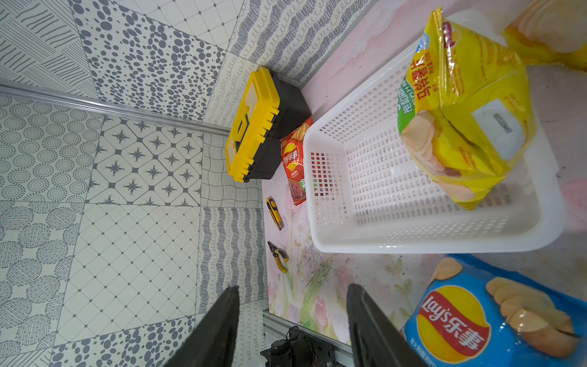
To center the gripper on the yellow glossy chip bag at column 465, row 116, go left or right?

right

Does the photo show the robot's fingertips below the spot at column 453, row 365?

no

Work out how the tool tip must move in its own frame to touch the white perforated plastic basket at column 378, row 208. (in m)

right 0.180 m, down 0.155 m, forward 0.300 m

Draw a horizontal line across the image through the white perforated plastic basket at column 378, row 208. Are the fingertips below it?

yes

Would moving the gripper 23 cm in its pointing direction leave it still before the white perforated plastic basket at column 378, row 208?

yes

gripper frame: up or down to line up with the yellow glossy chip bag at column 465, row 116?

up

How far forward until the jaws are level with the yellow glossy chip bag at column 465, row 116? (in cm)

around 13.1 cm

